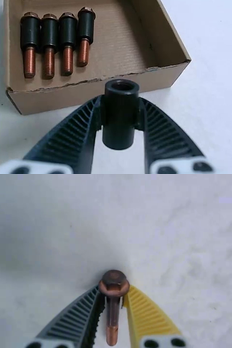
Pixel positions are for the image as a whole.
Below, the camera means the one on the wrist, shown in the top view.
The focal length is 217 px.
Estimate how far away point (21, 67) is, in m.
0.201
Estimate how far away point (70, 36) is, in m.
0.225
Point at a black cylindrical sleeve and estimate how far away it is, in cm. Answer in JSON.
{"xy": [121, 96], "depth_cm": 12.0}
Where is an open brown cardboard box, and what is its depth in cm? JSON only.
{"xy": [90, 85], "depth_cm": 17.6}
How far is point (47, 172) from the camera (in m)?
0.073
